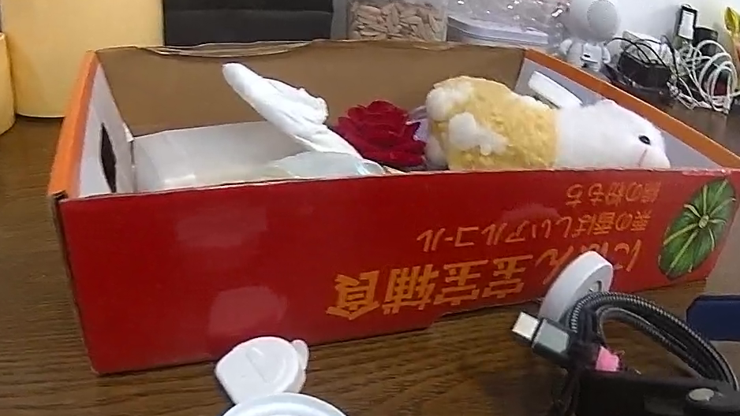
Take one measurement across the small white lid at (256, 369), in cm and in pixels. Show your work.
Actual size: about 3.2 cm
Edges: (216, 377), (308, 359)
Size in the image = sqrt((308 - 216)^2 + (377 - 359)^2) = 94 px
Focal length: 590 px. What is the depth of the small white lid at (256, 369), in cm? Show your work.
Distance from the camera = focal length * actual size / size in the image = 590 * 3.2 / 94 = 20.1 cm
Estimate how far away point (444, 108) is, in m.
0.287
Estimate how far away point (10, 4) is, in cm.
38.8
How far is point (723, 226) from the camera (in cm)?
25.0
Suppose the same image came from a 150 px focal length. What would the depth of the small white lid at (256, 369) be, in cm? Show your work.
Distance from the camera = focal length * actual size / size in the image = 150 * 3.2 / 94 = 5.1 cm
